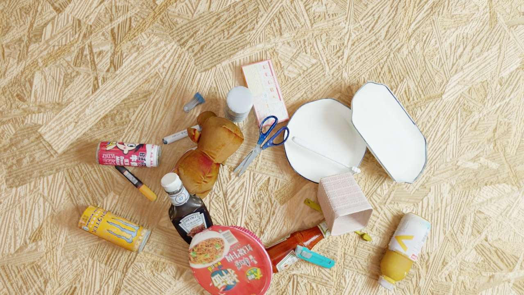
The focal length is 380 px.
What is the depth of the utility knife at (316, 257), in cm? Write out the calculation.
Edge pixels: (295, 249), (334, 265)
Real span across the line of sight ≈ 9.7 cm
Span in the image = √((334 - 295)² + (265 - 249)²) = 42 px
Depth = focal length × real span / span in the image = 380 × 9.7 / 42 = 87.8 cm
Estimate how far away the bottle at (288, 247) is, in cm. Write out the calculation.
Edge pixels: (271, 260), (328, 228)
Real span across the line of sight ≈ 15.4 cm
Span in the image = √((328 - 271)² + (260 - 228)²) = 65 px
Depth = focal length × real span / span in the image = 380 × 15.4 / 65 = 90.0 cm
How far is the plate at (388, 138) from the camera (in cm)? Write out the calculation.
Edge pixels: (358, 90), (421, 174)
Real span across the line of sight ≈ 25.5 cm
Span in the image = √((421 - 358)² + (174 - 90)²) = 105 px
Depth = focal length × real span / span in the image = 380 × 25.5 / 105 = 92.3 cm
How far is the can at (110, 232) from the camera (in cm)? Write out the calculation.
Edge pixels: (82, 214), (146, 242)
Real span across the line of sight ≈ 15.5 cm
Span in the image = √((146 - 82)² + (242 - 214)²) = 70 px
Depth = focal length × real span / span in the image = 380 × 15.5 / 70 = 84.1 cm
